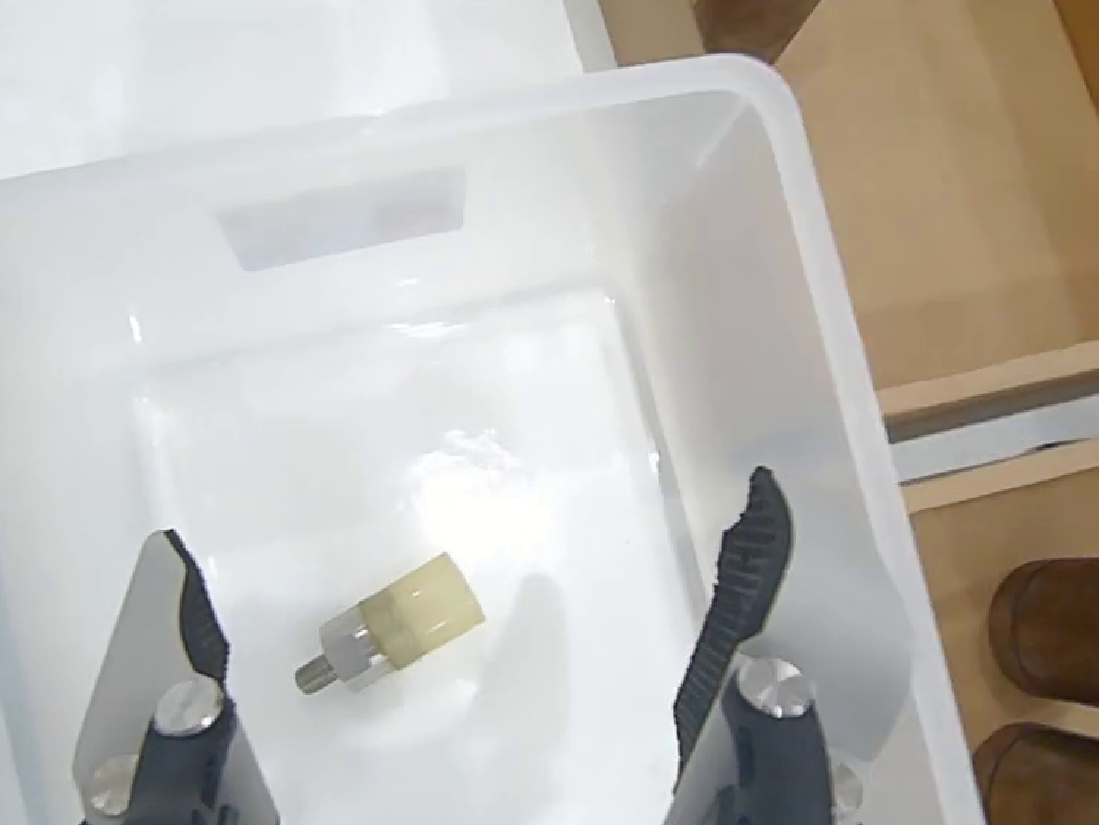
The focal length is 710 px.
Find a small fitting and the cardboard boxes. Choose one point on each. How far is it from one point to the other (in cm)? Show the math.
Small fitting: pixel (396, 636), depth ≈ 21.1 cm
Cardboard boxes: pixel (1051, 211), depth ≈ 26.8 cm
Gap across the image ≈ 29.8 cm
Depth gap = 26.8 - 21.1 = 5.7 cm
Straight-line distance = sqrt(gap across the image^2 + depth gap^2) = sqrt(29.8^2 + 5.7^2) = 30.3 cm
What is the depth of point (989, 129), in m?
0.269
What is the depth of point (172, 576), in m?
0.109
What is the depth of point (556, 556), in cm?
23.9
